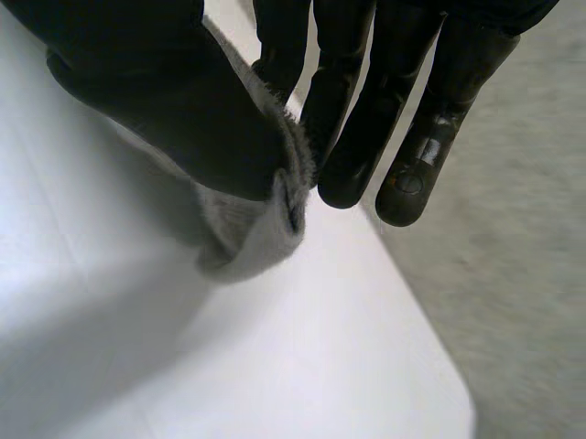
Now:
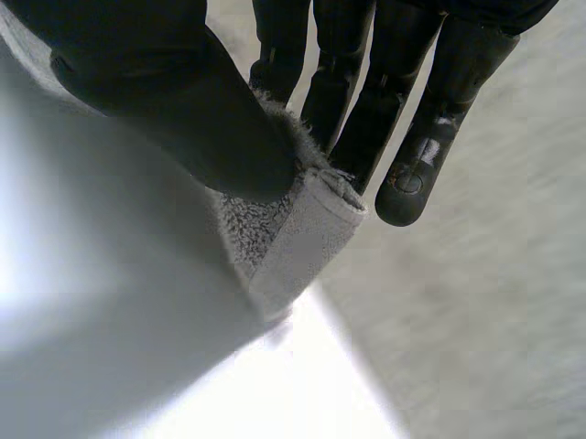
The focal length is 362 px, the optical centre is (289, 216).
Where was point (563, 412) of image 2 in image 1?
out of view
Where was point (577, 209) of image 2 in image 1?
out of view
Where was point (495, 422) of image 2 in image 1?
[551, 347]
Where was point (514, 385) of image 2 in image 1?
[573, 317]
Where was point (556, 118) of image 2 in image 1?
out of view
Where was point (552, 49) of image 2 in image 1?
out of view
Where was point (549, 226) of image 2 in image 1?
out of view
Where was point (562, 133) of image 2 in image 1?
out of view
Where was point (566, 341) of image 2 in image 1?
out of view
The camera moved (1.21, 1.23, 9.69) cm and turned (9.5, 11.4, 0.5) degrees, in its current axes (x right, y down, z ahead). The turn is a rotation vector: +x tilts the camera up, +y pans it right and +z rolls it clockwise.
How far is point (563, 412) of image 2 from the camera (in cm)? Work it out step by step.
Same point in image 1: out of view, so can't triangulate
Estimated depth ≈ 48.3 cm
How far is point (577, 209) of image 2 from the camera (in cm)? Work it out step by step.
Same point in image 1: out of view, so can't triangulate
Estimated depth ≈ 47.7 cm
